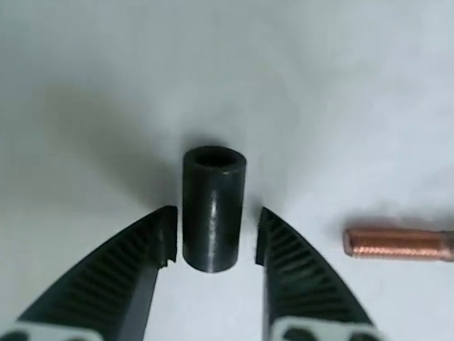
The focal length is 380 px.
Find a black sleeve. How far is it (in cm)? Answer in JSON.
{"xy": [215, 201], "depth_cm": 11.0}
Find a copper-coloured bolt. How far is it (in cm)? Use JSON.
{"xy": [399, 243], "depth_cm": 12.1}
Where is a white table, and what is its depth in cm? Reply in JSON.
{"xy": [50, 66], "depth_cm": 10.5}
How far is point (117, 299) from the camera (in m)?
0.091
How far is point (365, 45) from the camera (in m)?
0.100
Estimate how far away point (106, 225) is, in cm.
12.8
